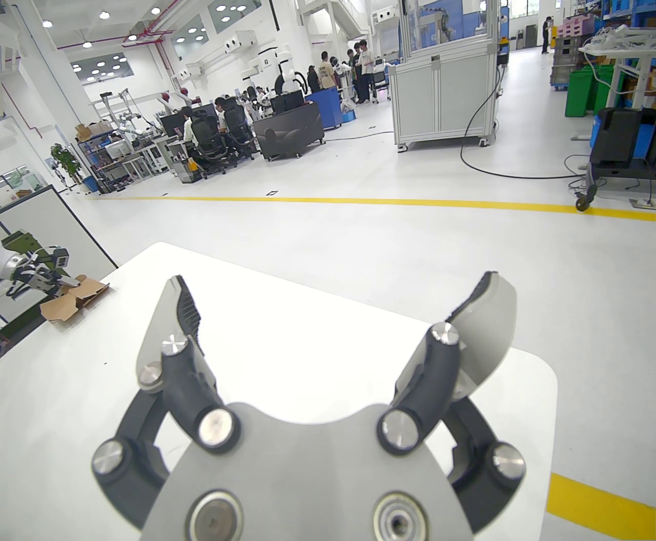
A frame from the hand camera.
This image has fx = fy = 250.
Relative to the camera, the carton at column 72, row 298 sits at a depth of 1.9 ft.
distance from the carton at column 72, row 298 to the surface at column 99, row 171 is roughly 16.5 ft
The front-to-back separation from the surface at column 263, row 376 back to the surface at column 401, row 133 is 7.4 ft.
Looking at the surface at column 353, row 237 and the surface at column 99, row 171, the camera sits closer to the surface at column 353, row 237.
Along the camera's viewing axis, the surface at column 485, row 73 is 6.6 ft out.
